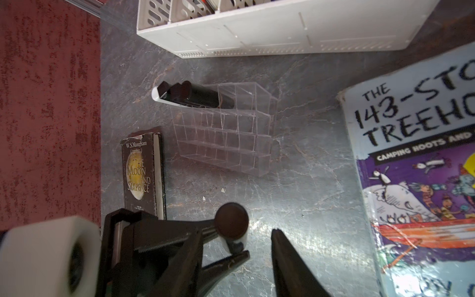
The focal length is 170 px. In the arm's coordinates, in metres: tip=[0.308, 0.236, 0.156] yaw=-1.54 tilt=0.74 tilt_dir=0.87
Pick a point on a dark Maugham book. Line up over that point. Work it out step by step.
Dark Maugham book: pixel (140, 175)
Spot straight below the gripper: (298, 188)
Offset right in the picture ~ -0.342 m
Offset up in the picture ~ -0.011 m, ignoring height (the point only appears above the landing spot because of the viewpoint)
Picture right, in the arm's axes = (cos(yaw), sin(yaw)) = (cos(-1.54), sin(-1.54)) = (0.031, -1.000)
Picture up, in the arm's axes = (-sin(yaw), cos(yaw)) = (1.000, 0.031)
Move = offset right * picture right + offset up * picture up = -0.342 * (0.031, -1.000) + (-0.011) * (1.000, 0.031) = (-0.022, 0.342) m
Goal = tip + move = (0.308, 0.236) + (-0.022, 0.342) = (0.286, 0.578) m
Length of the move = sqrt((-0.022)**2 + 0.342**2) = 0.343 m
Lined up already (within 0.02 m)? 0.343 >= 0.02, so no
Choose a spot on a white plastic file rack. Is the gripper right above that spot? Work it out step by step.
White plastic file rack: pixel (257, 33)
Spot straight below the gripper: (298, 188)
Offset right in the picture ~ -0.028 m
Offset up in the picture ~ 0.166 m
Picture right, in the arm's axes = (cos(yaw), sin(yaw)) = (cos(-1.54), sin(-1.54)) = (0.031, -1.000)
Picture up, in the arm's axes = (-sin(yaw), cos(yaw)) = (1.000, 0.031)
Move = offset right * picture right + offset up * picture up = -0.028 * (0.031, -1.000) + 0.166 * (1.000, 0.031) = (0.165, 0.033) m
Goal = tip + move = (0.308, 0.236) + (0.165, 0.033) = (0.473, 0.269) m
Length of the move = sqrt(0.165**2 + 0.033**2) = 0.168 m
Lined up (within 0.02 m)? 0.168 >= 0.02, so no
